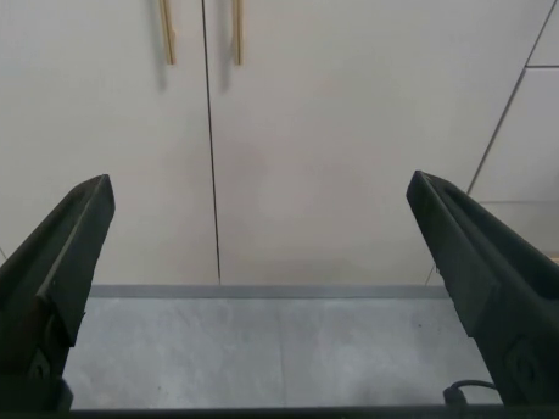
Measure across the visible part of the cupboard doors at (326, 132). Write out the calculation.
True size ≈ 40.3 cm
Edge pixels: (213, 132), (492, 132)
Size in the image = 492 − 213 = 279 px
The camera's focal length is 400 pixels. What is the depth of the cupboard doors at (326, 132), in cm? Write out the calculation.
Distance = focal length × true size ÷ size in the image = 400 × 40.3 ÷ 279 = 57.8 cm
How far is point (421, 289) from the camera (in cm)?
85.5
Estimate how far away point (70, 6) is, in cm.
45.8
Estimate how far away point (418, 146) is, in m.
0.580
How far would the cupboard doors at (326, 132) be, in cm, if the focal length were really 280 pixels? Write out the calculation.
Distance = focal length × true size ÷ size in the image = 280 × 40.3 ÷ 279 = 40.4 cm
